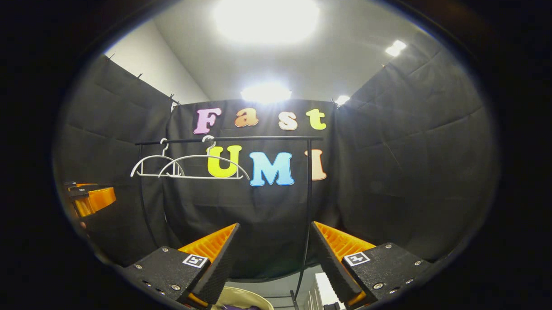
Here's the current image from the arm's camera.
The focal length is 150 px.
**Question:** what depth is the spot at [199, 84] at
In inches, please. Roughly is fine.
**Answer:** It's roughly 93in from the lens.

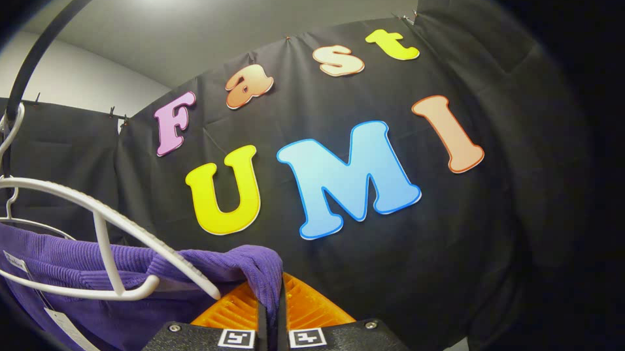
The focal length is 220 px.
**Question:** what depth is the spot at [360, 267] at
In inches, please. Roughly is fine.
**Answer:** It's roughly 18in from the lens.

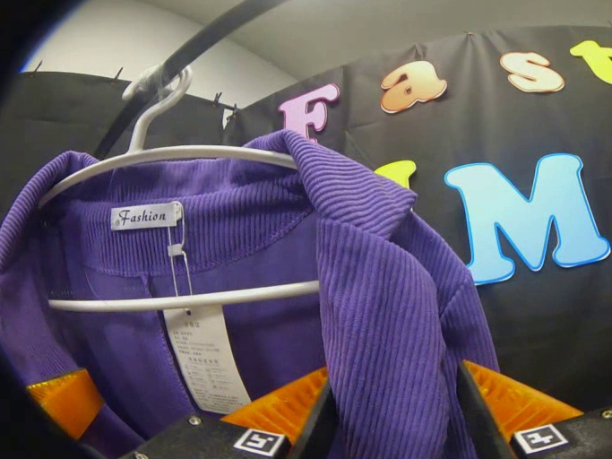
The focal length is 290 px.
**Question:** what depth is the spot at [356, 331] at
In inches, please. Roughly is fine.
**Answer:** It's roughly 4in from the lens.

